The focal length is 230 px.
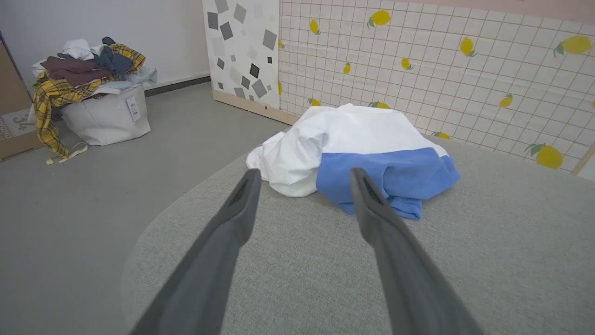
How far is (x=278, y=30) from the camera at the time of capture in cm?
111.6

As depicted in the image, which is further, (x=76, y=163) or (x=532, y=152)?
(x=76, y=163)

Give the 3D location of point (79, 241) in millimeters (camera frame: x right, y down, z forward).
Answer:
(-693, 268, 705)

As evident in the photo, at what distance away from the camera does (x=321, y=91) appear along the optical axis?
3.752 feet

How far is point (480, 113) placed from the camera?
825mm

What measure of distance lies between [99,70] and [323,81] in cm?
100.8

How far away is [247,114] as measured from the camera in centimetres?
148.6

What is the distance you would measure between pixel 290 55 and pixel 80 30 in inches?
47.96

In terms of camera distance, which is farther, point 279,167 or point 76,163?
point 76,163

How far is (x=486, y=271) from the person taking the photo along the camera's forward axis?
215 millimetres

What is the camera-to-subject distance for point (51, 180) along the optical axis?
0.93 metres

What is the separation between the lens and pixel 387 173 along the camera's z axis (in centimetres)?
25.2

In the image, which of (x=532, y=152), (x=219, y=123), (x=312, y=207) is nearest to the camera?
(x=312, y=207)

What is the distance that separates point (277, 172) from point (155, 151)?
1.07 m

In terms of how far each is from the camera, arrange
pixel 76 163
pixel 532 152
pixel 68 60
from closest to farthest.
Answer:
pixel 532 152
pixel 68 60
pixel 76 163

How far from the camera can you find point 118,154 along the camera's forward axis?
1.10 meters

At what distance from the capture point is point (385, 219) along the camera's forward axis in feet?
0.32

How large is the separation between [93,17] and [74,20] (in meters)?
0.10

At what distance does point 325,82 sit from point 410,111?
0.41 m

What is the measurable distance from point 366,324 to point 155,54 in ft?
6.46

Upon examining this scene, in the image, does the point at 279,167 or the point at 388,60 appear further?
the point at 388,60

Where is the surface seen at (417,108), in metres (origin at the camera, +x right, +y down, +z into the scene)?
(0.503, -0.209, 0.939)

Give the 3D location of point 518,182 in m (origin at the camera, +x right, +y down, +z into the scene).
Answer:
(0.343, 0.037, 0.338)
